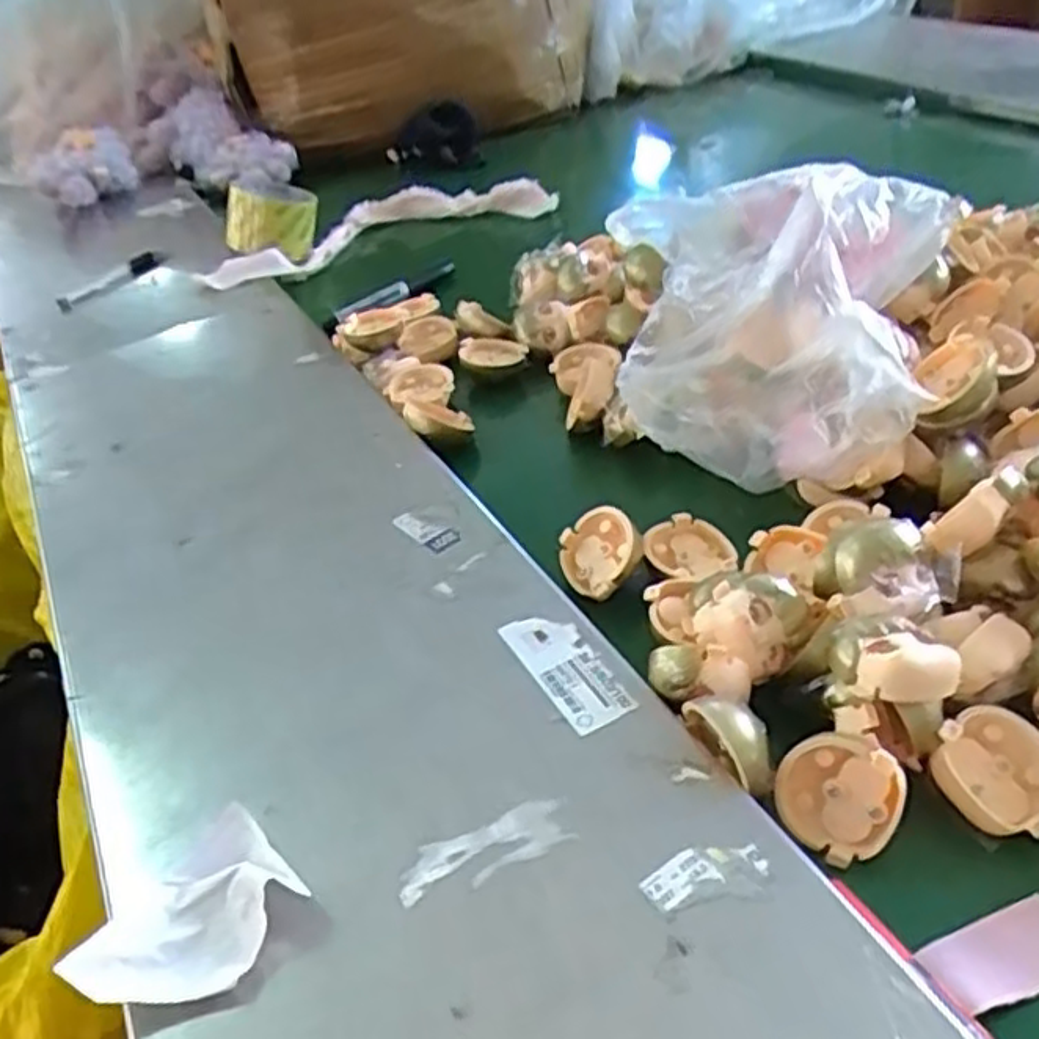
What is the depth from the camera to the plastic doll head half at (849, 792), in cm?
37.0
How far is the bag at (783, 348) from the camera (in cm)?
55.6
